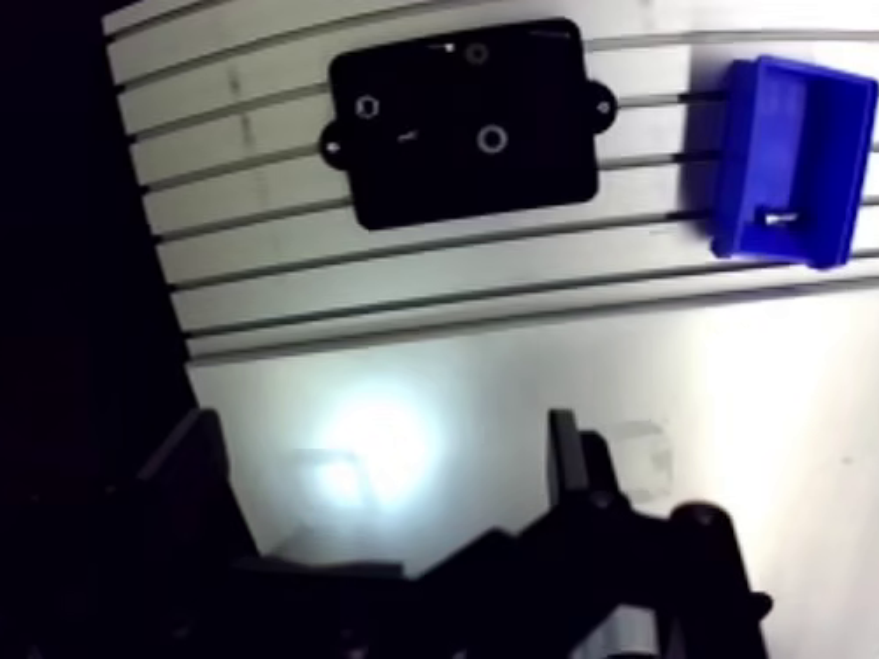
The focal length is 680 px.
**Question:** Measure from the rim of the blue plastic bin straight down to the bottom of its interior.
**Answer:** around 7.0 cm

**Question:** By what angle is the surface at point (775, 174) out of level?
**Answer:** around 2°

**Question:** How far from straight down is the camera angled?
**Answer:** around 24°

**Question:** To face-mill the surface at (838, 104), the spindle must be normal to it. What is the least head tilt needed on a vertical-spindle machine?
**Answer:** around 82°

